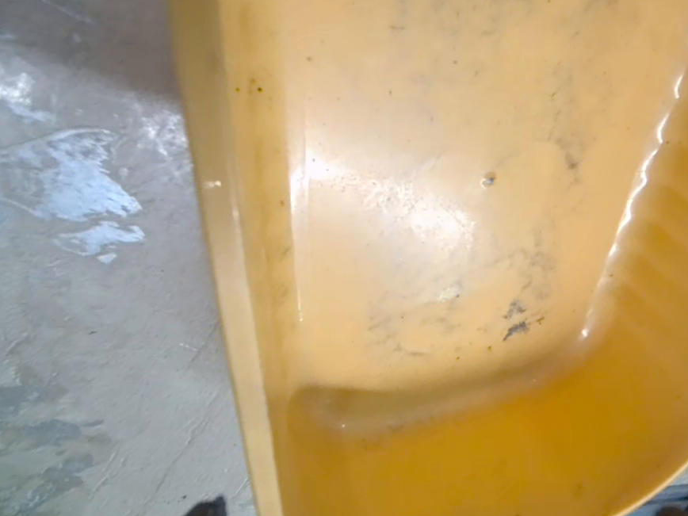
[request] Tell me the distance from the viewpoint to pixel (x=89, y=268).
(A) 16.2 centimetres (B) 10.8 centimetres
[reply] (A)
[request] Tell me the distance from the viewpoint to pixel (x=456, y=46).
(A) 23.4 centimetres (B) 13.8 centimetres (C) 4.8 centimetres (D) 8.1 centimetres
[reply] (B)
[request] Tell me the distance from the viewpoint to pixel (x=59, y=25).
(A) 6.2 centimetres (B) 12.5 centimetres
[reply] (B)
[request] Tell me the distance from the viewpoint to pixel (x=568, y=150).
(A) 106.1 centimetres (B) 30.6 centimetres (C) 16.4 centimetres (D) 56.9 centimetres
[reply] (C)
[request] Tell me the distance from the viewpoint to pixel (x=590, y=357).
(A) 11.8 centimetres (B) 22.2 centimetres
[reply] (B)
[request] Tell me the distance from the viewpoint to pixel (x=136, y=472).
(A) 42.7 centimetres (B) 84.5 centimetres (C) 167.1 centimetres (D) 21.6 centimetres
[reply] (D)
